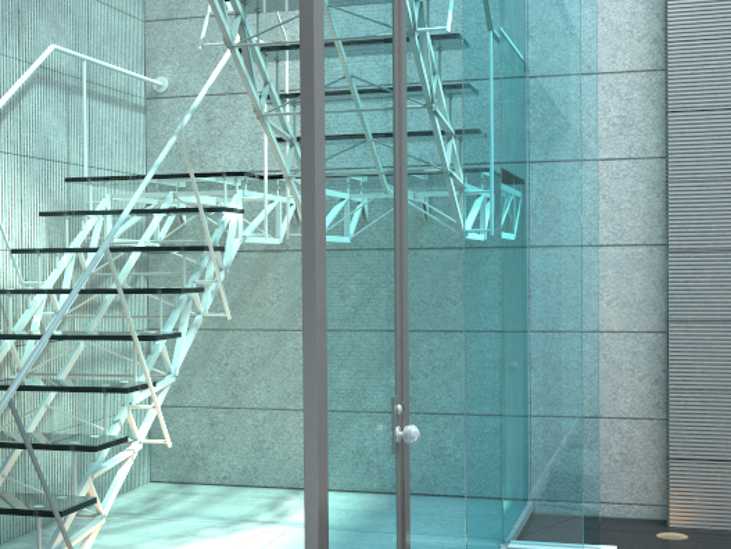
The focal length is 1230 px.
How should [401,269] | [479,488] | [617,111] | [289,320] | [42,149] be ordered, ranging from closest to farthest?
[401,269], [479,488], [42,149], [617,111], [289,320]

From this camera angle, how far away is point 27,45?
5.19 metres

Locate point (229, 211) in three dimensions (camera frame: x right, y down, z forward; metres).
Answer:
(-0.55, -0.25, 4.92)

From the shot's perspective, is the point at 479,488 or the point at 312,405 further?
the point at 479,488

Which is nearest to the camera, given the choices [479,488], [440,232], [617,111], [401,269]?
[401,269]

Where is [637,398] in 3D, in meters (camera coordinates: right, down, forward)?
(1.26, 0.58, 5.83)

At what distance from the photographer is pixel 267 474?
6.25m

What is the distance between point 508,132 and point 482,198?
23cm

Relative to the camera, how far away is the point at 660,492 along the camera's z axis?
19.1ft

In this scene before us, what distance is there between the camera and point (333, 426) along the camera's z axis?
2505mm

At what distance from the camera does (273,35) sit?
622cm

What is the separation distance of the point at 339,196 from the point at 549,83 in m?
1.67

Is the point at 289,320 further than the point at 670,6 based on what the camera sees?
Yes

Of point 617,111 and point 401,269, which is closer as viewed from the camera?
point 401,269

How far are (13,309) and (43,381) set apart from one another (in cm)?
99

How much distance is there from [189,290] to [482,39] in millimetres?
1380

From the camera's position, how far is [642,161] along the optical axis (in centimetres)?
582

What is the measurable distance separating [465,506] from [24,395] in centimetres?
207

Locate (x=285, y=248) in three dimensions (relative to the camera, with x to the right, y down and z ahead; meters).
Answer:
(-0.41, -0.13, 6.22)

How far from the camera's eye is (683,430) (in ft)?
18.4

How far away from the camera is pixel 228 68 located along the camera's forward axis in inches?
247

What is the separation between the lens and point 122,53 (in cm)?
613

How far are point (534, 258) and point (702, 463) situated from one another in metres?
2.02
